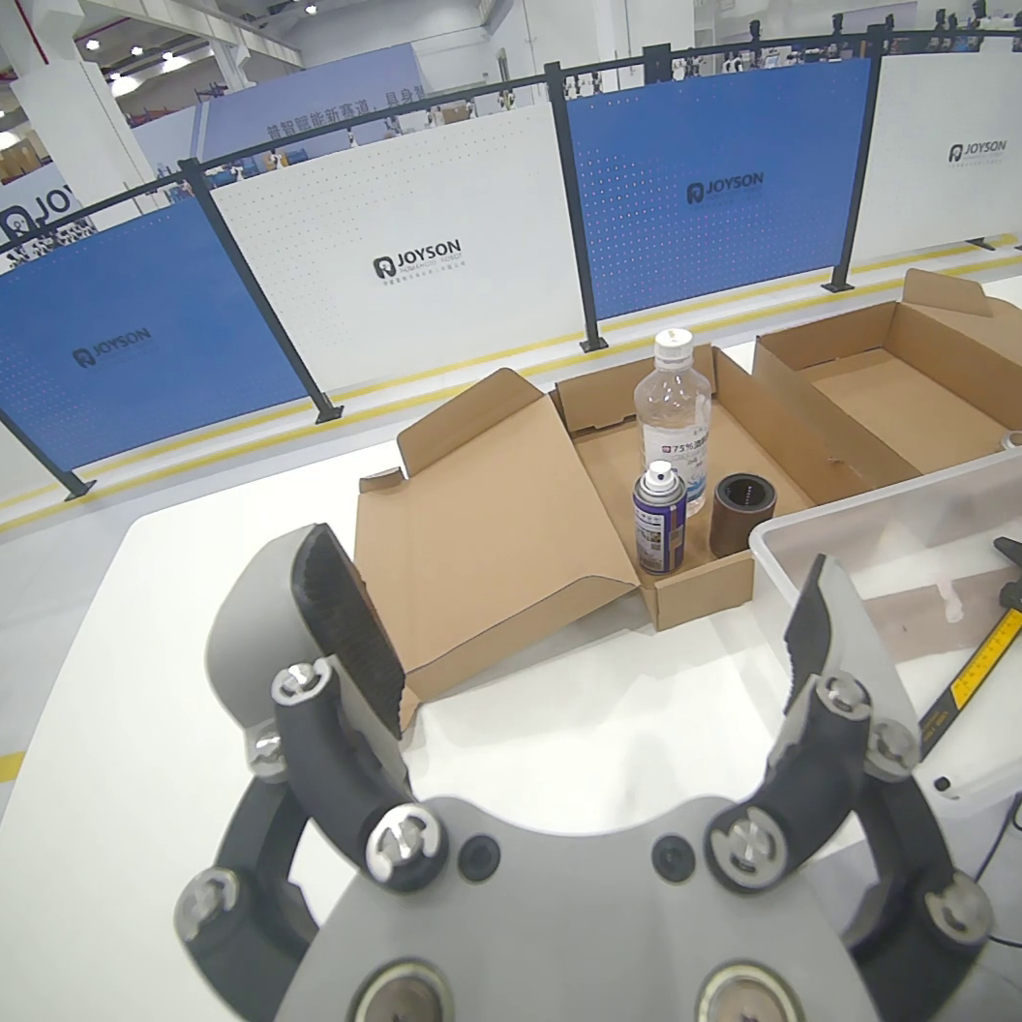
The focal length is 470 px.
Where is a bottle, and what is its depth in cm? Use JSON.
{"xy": [673, 399], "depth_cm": 37.9}
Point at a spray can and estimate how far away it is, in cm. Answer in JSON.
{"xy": [659, 495], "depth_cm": 36.8}
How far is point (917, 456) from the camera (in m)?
0.486
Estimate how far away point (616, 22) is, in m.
2.200
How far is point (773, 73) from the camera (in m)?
1.872
